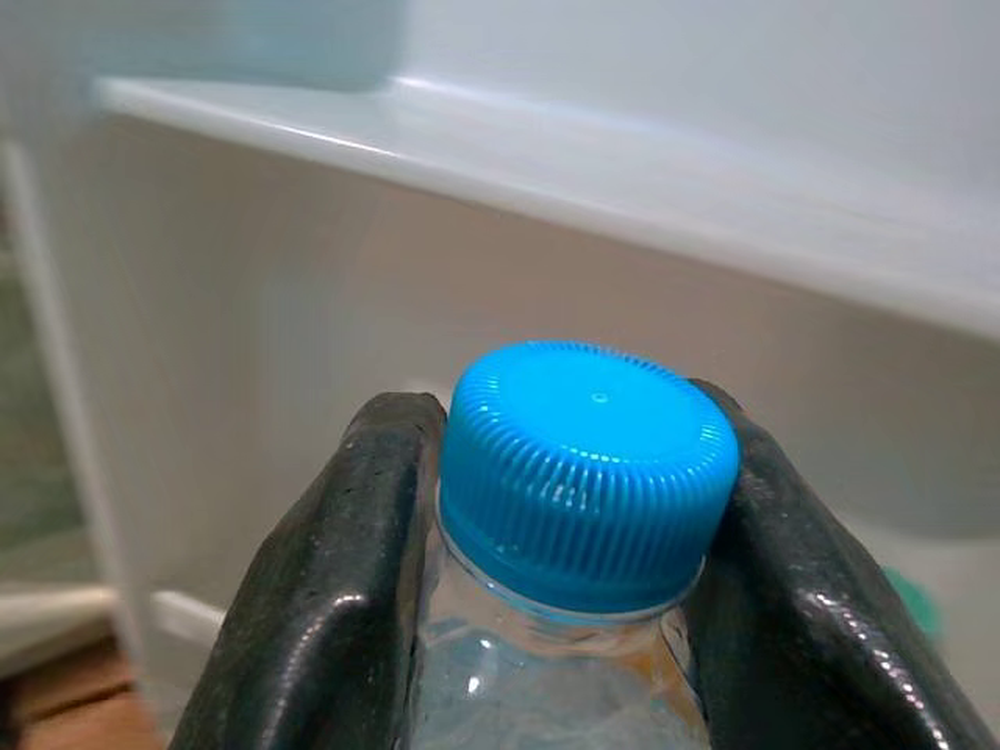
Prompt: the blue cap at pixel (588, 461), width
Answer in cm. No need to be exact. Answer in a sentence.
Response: The estimated width of the blue cap at pixel (588, 461) is 3 centimetres.

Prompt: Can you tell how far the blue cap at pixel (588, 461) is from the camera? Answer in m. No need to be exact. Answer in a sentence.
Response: From the viewpoint of this photo, the blue cap at pixel (588, 461) is 0.06 metres away.

